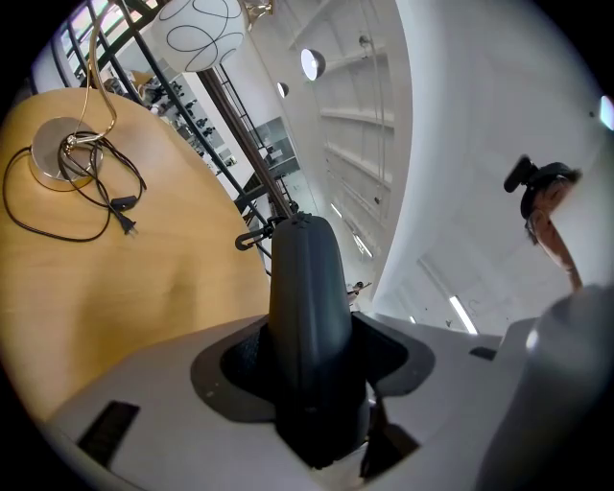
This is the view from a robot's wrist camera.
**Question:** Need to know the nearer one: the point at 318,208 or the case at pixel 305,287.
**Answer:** The case at pixel 305,287

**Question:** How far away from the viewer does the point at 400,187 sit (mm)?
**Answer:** Approximately 1381 mm

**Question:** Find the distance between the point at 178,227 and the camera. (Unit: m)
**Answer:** Approximately 0.308 m

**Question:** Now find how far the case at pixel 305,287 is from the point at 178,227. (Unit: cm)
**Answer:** Approximately 41.2 cm

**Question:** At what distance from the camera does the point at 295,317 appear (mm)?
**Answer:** Approximately 82 mm

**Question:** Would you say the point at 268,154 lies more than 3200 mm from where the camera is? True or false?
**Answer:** True

